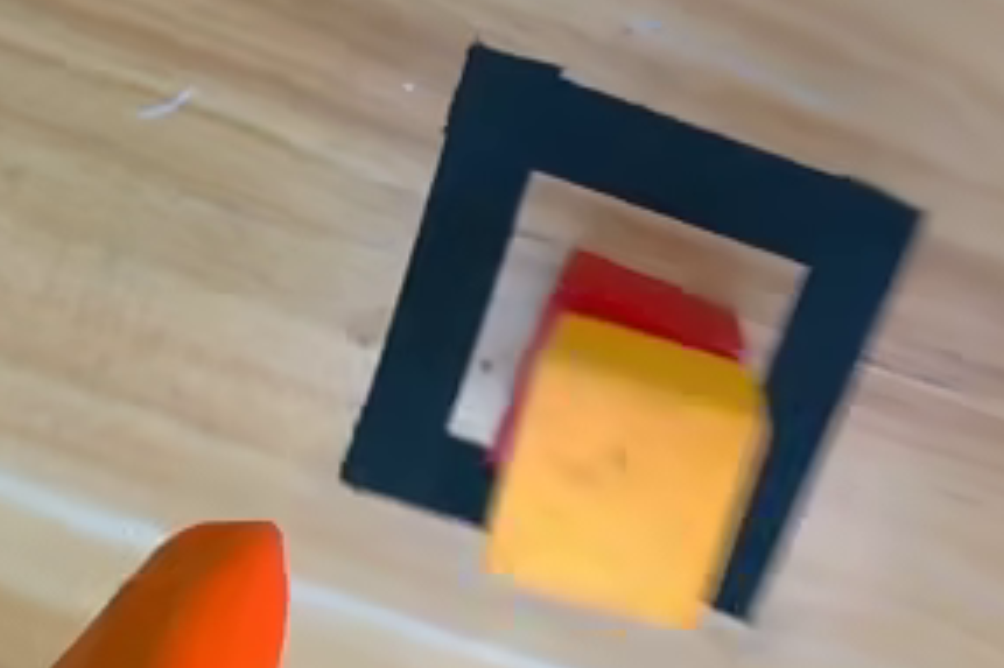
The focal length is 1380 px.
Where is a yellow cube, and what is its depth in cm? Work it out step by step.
Pixel: (620, 487)
Edge pixels: (517, 440), (744, 509)
Span in the image = sqrt((744 - 517)^2 + (509 - 440)^2) = 237 px
True span ≈ 4.0 cm
Distance = focal length * true span / span in the image = 1380 * 4.0 / 237 = 23.3 cm
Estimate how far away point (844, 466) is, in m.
0.311
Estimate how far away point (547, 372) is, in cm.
22.7
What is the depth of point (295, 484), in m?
0.319
